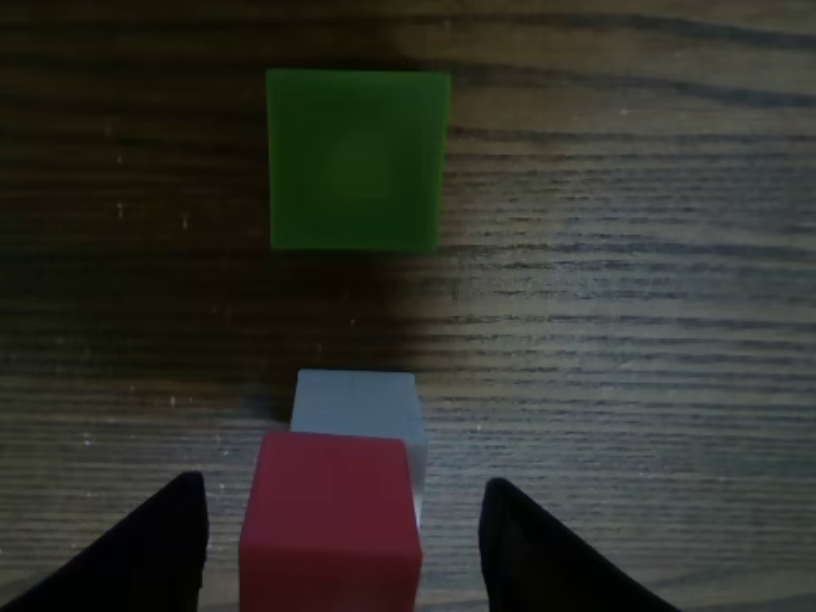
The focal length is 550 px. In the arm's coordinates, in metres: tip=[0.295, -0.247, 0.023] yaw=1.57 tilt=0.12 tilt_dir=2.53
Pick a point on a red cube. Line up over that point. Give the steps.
Red cube: at (327, 521)
Spot straight below the gripper: (337, 511)
Gap right in the image: about -0.002 m
Gap up in the image: about 0.011 m
Image right, in the arm's axes = (cos(yaw), sin(yaw)) = (cos(1.57), sin(1.57)) = (0.001, 1.000)
Image up, in the arm's axes = (-sin(yaw), cos(yaw)) = (-1.000, 0.001)
Move = gap right * image right + gap up * image up = -0.002 * (0.001, 1.000) + 0.011 * (-1.000, 0.001) = (-0.011, -0.002) m
Target = tip + move = (0.295, -0.247) + (-0.011, -0.002) = (0.284, -0.249) m
Distance to move = sqrt((-0.011)^2 + (-0.002)^2) = 0.011 m
Lined up before moving (within 0.02 m)? 0.011 < 0.02, so yes
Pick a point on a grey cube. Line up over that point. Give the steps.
Grey cube: at (361, 408)
Spot straight below the gripper: (337, 511)
Gap right in the image: about 0.004 m
Gap up in the image: about 0.009 m
Image right, in the arm's axes = (cos(yaw), sin(yaw)) = (cos(1.57), sin(1.57)) = (0.001, 1.000)
Image up, in the arm's axes = (-sin(yaw), cos(yaw)) = (-1.000, 0.001)
Move = gap right * image right + gap up * image up = 0.004 * (0.001, 1.000) + 0.009 * (-1.000, 0.001) = (-0.009, 0.004) m
Target = tip + move = (0.295, -0.247) + (-0.009, 0.004) = (0.286, -0.243) m
Distance to move = sqrt((-0.009)^2 + 0.004^2) = 0.010 m
Lined up before moving (within 0.02 m)? 0.010 < 0.02, so yes
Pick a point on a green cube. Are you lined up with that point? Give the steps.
Green cube: at (357, 157)
Spot straight below the gripper: (337, 511)
Gap right in the image: about 0.004 m
Gap up in the image: about 0.059 m
Image right, in the arm's axes = (cos(yaw), sin(yaw)) = (cos(1.57), sin(1.57)) = (0.001, 1.000)
Image up, in the arm's axes = (-sin(yaw), cos(yaw)) = (-1.000, 0.001)
Move = gap right * image right + gap up * image up = 0.004 * (0.001, 1.000) + 0.059 * (-1.000, 0.001) = (-0.059, 0.004) m
Target = tip + move = (0.295, -0.247) + (-0.059, 0.004) = (0.236, -0.243) m
Distance to move = sqrt((-0.059)^2 + 0.004^2) = 0.059 m
Lined up (within 0.02 m)? 0.059 >= 0.02, so no
